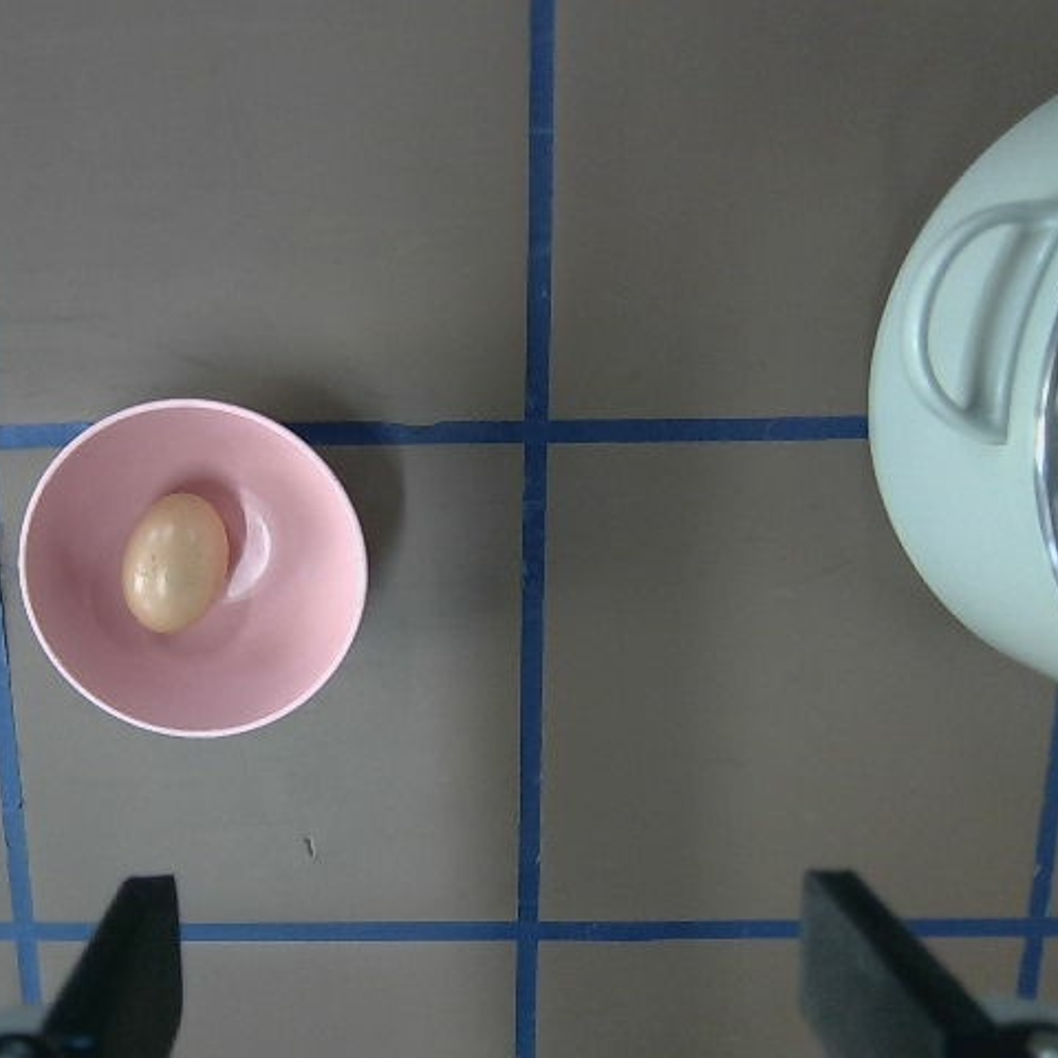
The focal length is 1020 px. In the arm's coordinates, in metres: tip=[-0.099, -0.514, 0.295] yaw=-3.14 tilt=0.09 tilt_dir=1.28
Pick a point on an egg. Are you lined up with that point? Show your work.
Egg: at (175, 552)
Where the gripper would land: (450, 539)
Offset right in the image ≈ -0.113 m
Offset up in the image ≈ 0.001 m
Image right, in the arm's axes = (cos(yaw), sin(yaw)) = (cos(-3.14), sin(-3.14)) = (-1.000, -0.002)
Image up, in the arm's axes = (-sin(yaw), cos(yaw)) = (0.002, -1.000)
Move = offset right · image right + offset up · image up = -0.113 · (-1.000, -0.002) + 0.001 · (0.002, -1.000) = (0.113, -0.001) m
Target = tip + move = (-0.099, -0.514) + (0.113, -0.001) = (0.014, -0.515) m
Distance to move = √(0.113² + (-0.001)²) = 0.113 m
Lined up (within 0.02 m)? 0.113 ≥ 0.02, so no
